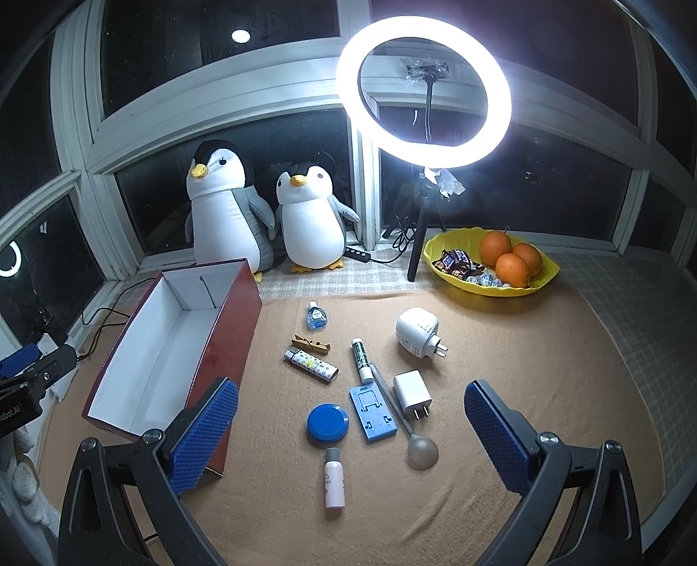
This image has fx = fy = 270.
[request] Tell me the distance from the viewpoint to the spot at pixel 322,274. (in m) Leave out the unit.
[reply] 0.542
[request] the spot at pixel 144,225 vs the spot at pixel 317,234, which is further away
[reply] spot at pixel 144,225
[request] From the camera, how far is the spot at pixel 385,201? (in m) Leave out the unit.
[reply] 0.551
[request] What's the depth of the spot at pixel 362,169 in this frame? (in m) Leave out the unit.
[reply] 0.474
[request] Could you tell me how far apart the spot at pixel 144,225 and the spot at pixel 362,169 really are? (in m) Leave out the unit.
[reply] 0.626
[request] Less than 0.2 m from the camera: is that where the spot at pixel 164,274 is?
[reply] no
